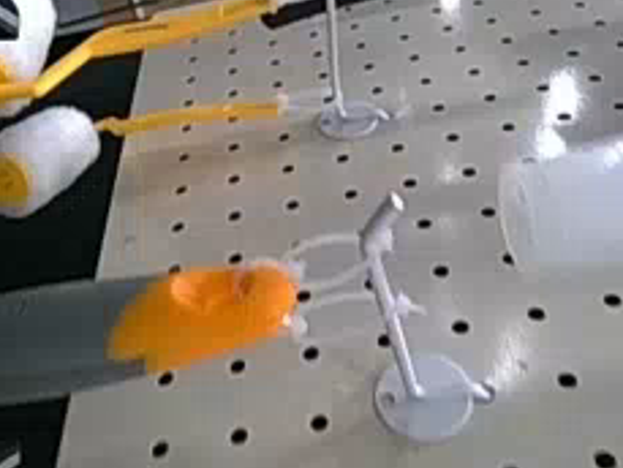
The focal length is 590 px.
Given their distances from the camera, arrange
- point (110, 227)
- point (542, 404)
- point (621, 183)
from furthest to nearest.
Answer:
point (110, 227), point (542, 404), point (621, 183)

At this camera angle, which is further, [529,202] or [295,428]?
[295,428]

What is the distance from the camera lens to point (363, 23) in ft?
1.359

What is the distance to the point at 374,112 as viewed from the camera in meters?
0.327

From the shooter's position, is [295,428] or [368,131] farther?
[368,131]

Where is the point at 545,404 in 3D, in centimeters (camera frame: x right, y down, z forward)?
(7.8, 5.7, 20.0)

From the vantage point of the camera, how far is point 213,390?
22.2 cm

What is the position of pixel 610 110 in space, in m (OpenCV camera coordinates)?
(0.152, -0.063, 0.302)

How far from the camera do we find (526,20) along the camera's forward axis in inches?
14.96

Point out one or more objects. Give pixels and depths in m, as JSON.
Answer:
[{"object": "hanging brush", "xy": [221, 314], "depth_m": 0.134}, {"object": "gray handle", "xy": [17, 344], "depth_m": 0.136}]

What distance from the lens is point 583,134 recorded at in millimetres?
292

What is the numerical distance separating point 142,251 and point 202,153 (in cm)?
7.5

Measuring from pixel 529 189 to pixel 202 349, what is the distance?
84 millimetres

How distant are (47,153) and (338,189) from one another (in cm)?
15.1

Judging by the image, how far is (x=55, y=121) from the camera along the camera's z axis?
12.68 inches

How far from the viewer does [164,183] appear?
31.7 centimetres

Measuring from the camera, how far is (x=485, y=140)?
0.301 meters

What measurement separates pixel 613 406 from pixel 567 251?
8.8cm
